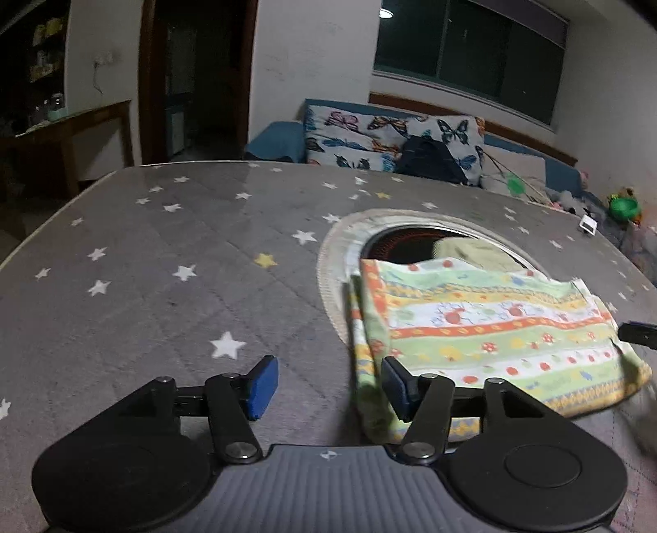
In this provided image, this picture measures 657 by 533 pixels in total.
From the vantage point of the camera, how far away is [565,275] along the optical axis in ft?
1.105

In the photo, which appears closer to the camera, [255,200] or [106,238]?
[106,238]

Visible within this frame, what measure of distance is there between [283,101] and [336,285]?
1.894 metres

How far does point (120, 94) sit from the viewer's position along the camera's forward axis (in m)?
1.485

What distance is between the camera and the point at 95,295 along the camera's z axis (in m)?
0.209

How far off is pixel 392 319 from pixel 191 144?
3.629 m

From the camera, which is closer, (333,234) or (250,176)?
(333,234)

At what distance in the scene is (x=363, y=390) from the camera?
16.9cm

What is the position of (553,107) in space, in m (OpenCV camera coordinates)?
(2.332, -1.907, 2.114)

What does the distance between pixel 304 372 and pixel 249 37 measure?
2.081m

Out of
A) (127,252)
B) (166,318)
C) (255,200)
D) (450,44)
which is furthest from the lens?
(450,44)

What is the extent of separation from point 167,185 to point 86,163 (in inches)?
91.39

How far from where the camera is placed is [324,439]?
150mm

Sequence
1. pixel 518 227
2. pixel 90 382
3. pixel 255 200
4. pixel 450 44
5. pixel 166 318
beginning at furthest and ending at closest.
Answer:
pixel 450 44
pixel 518 227
pixel 255 200
pixel 166 318
pixel 90 382

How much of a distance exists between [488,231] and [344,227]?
0.223m

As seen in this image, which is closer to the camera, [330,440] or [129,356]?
[330,440]

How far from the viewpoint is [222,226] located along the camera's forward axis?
318 millimetres

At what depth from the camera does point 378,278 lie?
22.9 cm

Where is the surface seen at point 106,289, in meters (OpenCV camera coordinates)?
(-0.196, 0.000, 0.217)

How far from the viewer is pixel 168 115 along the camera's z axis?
218.5 centimetres

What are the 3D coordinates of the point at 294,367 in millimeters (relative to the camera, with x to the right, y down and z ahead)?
(-22, 48, 186)

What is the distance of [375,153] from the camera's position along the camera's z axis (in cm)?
159.5

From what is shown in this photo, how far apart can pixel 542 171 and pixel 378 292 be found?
2292 millimetres
